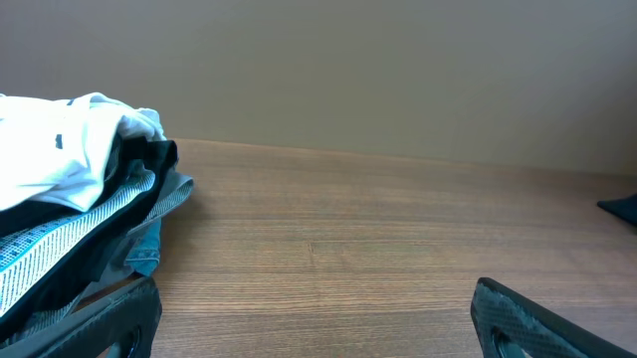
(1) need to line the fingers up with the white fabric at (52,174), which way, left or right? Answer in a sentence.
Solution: For alignment with the white fabric at (52,174), the direction of travel is left.
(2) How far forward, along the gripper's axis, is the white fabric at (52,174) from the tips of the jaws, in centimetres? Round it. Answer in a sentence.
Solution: Looking down the gripper's axis, the fingertips are behind the white fabric at (52,174) by 13 cm.
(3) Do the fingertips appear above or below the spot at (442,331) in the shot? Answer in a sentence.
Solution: In the shot, the fingertips are above the spot at (442,331).
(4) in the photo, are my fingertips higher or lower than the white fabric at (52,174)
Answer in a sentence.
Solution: In the photo, the fingertips appear lower than the white fabric at (52,174).
